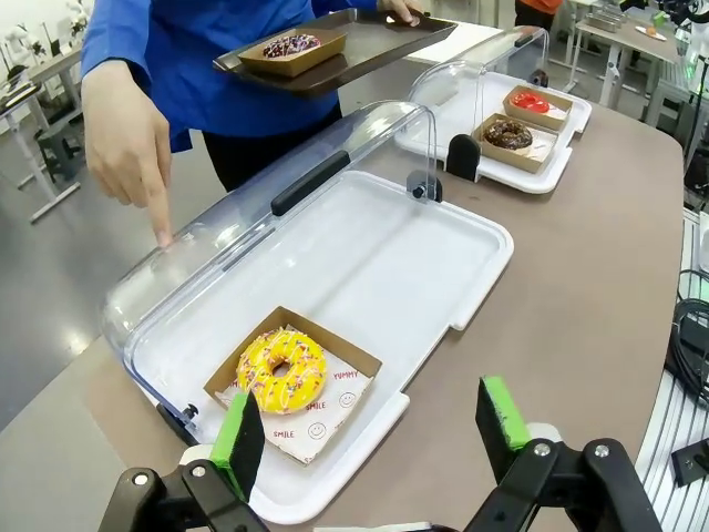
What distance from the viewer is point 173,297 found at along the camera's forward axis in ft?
0.93

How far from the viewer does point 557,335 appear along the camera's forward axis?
1.432ft

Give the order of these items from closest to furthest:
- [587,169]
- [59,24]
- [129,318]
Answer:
[129,318] → [587,169] → [59,24]

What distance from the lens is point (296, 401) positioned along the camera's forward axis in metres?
0.38

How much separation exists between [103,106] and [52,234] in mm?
2613

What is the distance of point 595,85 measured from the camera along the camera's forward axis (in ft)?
10.04

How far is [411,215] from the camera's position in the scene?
585mm

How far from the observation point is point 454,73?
551 millimetres

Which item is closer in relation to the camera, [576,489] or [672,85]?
[576,489]

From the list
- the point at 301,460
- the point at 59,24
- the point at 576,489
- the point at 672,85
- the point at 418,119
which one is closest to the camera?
the point at 576,489

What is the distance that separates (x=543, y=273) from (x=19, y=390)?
2160 mm

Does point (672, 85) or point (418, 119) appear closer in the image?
point (418, 119)

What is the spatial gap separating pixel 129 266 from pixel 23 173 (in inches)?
96.91

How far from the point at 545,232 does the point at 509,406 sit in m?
0.51

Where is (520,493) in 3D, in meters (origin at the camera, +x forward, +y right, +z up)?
(0.077, 0.038, -0.051)

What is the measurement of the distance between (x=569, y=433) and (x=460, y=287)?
22.2 cm

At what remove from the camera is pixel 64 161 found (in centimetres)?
258.6

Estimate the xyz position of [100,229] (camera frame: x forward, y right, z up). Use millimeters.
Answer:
(2130, -1566, 257)

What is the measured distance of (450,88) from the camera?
1.880 feet

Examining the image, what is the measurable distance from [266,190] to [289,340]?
163 mm

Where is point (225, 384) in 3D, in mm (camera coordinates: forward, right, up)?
(412, -140, -123)

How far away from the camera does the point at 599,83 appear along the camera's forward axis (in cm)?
310.7

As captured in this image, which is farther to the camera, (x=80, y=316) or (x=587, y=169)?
(x=80, y=316)
